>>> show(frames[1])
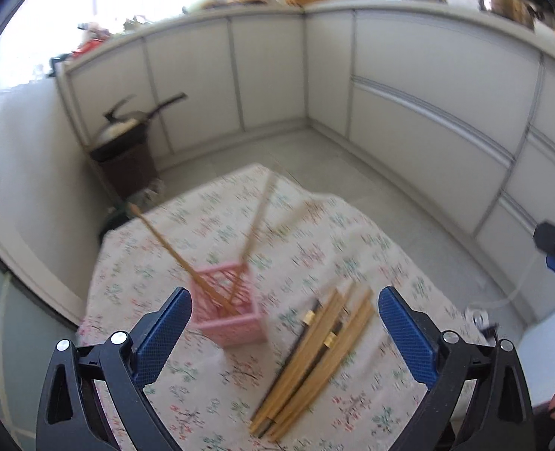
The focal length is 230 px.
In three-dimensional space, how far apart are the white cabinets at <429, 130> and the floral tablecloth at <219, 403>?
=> 88.7 cm
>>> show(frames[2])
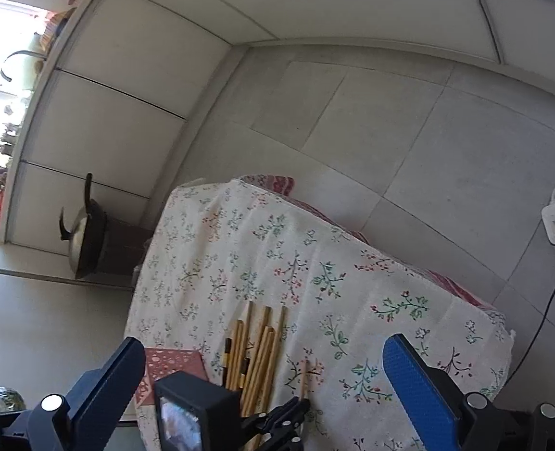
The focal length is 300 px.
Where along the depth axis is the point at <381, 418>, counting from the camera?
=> 21.3 cm
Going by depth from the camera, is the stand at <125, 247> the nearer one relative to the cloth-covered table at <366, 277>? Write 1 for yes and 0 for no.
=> 0
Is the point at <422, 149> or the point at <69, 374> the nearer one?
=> The point at <422, 149>
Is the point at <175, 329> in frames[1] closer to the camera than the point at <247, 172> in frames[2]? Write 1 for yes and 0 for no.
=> 1
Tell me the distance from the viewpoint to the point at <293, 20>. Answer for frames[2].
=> 69.1 cm
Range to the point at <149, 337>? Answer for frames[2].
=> 55.3 cm
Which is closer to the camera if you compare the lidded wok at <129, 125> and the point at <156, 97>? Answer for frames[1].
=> The lidded wok at <129, 125>
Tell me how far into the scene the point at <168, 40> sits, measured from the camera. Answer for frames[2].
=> 100.0 cm
